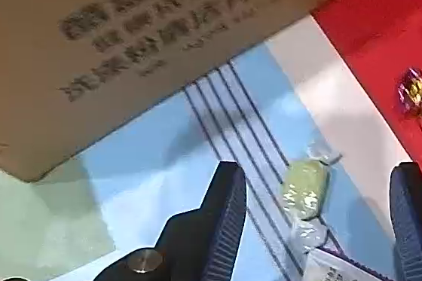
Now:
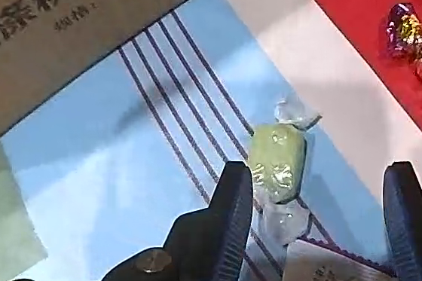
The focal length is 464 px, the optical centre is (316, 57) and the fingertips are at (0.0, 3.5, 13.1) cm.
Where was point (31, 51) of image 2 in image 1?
[118, 91]
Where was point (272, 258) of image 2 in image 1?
[295, 261]
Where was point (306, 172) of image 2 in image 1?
[328, 198]
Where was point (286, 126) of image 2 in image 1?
[315, 161]
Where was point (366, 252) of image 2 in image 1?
[367, 262]
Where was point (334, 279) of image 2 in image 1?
[341, 280]
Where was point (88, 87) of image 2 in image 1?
[157, 118]
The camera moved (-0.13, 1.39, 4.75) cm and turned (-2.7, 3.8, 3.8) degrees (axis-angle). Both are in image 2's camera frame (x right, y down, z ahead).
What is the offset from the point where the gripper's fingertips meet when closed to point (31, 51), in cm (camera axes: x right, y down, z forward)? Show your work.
Same point in image 1: (118, 91)
Lens distortion: too large to triangulate
Depth: about 13.4 cm
Right of the camera: about -9.5 cm
Down from the camera: about -0.2 cm
Offset = (right, down, depth) - fingertips = (-9.5, -0.2, 13.4) - (0.0, 3.5, 13.1) = (-9.5, -3.7, 0.3) cm
Is that point where the fingertips would close? no
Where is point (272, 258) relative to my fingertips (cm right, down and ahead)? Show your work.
Same point in image 1: (295, 261)
Lens distortion: too large to triangulate
Depth: about 14.5 cm
Right of the camera: about -1.5 cm
Down from the camera: about 6.7 cm
Offset = (right, down, depth) - fingertips = (-1.5, 6.7, 14.5) - (0.0, 3.5, 13.1) = (-1.5, 3.2, 1.4) cm
Is that point where the fingertips would close? no
